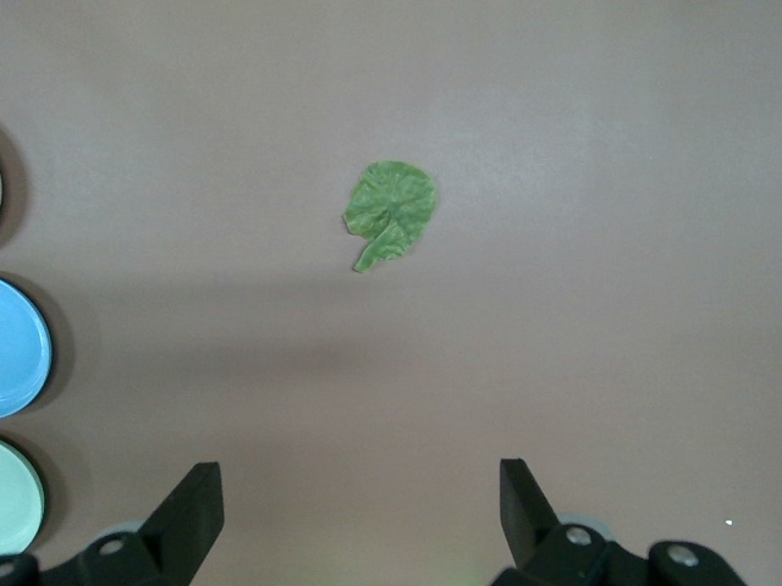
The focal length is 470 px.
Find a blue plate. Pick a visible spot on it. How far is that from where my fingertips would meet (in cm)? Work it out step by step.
Where the fingertips would meet: at (362, 466), depth ≈ 16.4 cm
Blue plate: at (26, 342), depth ≈ 62.0 cm
Forward = object depth - fingertip depth = 62.0 - 16.4 = 45.6 cm
Right of the fingertips ≈ -47.6 cm
Down from the fingertips ≈ 0.3 cm
Distance = √(forward² + right² + down²) = √(45.6² + (-47.6)² + 0.3²) = 65.9 cm
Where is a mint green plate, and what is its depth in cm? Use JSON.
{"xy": [20, 482], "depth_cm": 63.7}
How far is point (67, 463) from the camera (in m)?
0.659
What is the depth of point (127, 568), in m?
0.096
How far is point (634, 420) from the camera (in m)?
0.637
